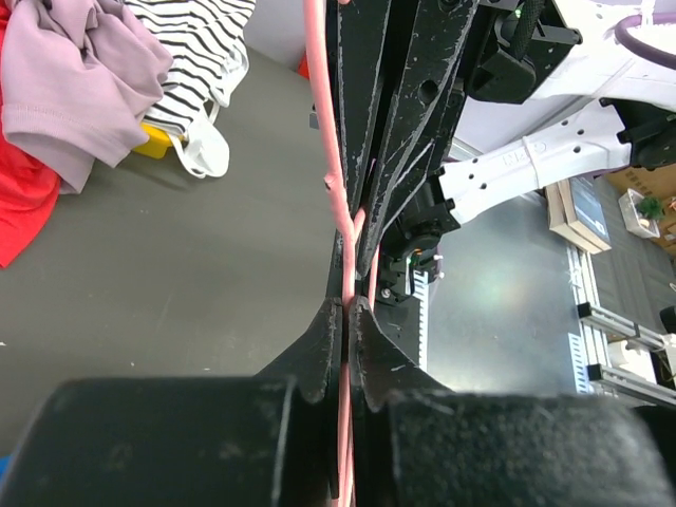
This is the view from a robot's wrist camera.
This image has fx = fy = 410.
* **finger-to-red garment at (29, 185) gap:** 40 centimetres
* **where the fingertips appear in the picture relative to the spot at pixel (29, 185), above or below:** below
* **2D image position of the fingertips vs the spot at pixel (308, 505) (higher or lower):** higher
